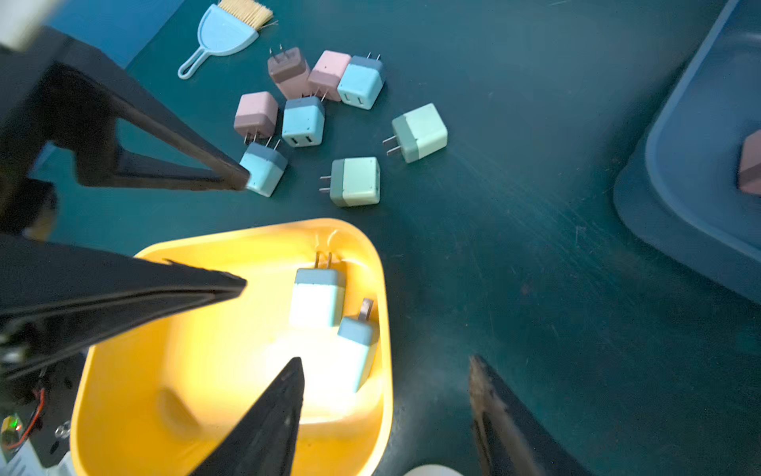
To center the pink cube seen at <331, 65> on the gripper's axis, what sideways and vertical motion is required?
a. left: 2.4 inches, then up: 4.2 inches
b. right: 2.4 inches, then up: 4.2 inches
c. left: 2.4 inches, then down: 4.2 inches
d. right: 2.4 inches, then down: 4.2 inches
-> a
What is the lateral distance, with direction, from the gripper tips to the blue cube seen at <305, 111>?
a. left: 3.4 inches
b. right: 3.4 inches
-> a
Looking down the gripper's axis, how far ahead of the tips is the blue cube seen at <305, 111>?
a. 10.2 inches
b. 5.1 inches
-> a
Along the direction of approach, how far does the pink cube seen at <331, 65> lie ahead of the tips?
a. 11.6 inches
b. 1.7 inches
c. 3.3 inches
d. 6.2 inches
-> a
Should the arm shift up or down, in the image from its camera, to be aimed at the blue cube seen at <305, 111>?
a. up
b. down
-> a
